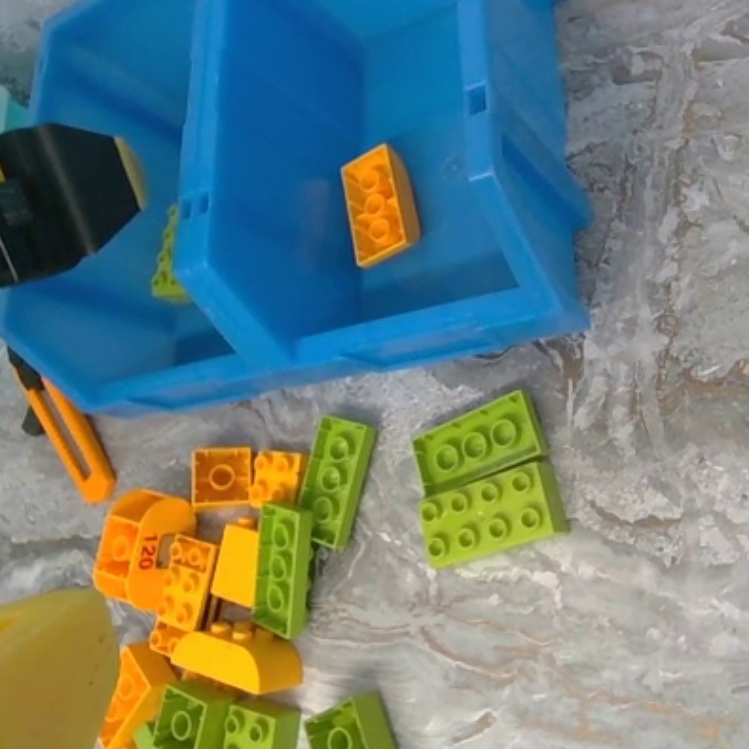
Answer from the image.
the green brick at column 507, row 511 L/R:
Right.
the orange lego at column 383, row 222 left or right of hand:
Left.
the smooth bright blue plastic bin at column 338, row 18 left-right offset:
Left 7.8 centimetres.
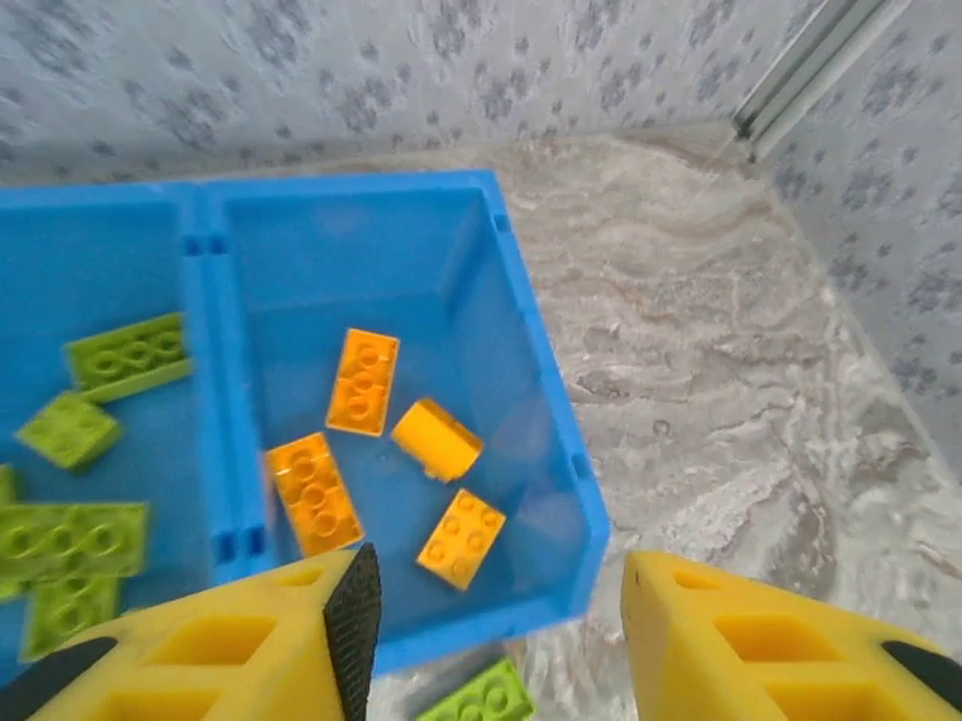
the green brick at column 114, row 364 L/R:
Left.
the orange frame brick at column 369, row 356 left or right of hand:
Left.
